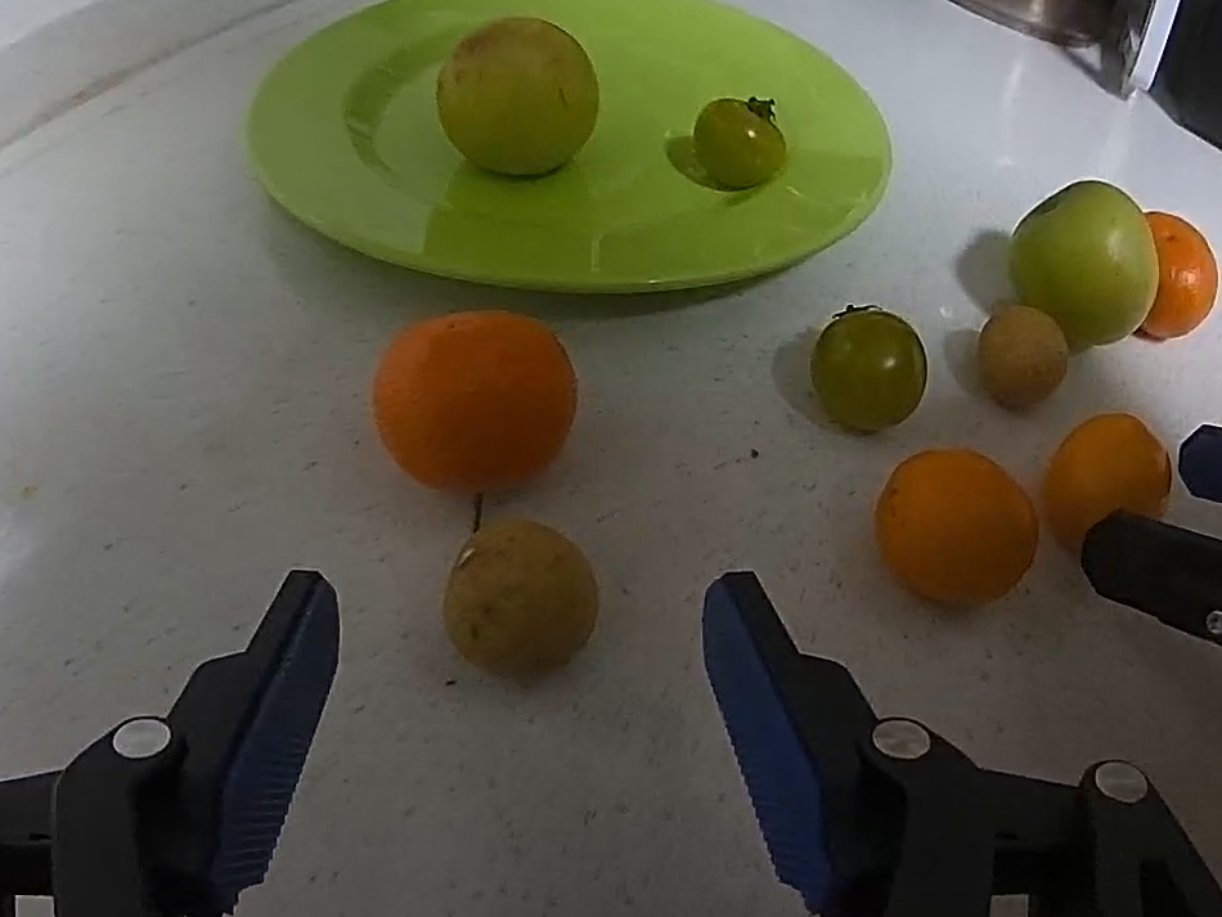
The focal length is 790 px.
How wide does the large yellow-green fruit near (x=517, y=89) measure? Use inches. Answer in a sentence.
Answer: In reality, the large yellow-green fruit near (x=517, y=89) is 1.9 inches wide.
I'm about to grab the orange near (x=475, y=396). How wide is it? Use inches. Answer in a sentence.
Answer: The span of the orange near (x=475, y=396) from edge to edge is 1.6 inches.
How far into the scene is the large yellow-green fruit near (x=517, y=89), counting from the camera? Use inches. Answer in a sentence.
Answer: The estimated depth of the large yellow-green fruit near (x=517, y=89) from the camera is 8.4 inches.
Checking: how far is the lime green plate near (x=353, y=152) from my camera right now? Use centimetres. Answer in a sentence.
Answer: The lime green plate near (x=353, y=152) sits 24.0 centimetres from the camera.
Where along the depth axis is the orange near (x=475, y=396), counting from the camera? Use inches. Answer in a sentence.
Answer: The distance from the camera to the orange near (x=475, y=396) is 5.7 inches.
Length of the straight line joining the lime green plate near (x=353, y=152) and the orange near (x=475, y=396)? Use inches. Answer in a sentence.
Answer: The distance separating the lime green plate near (x=353, y=152) and the orange near (x=475, y=396) is roughly 5.1 inches.
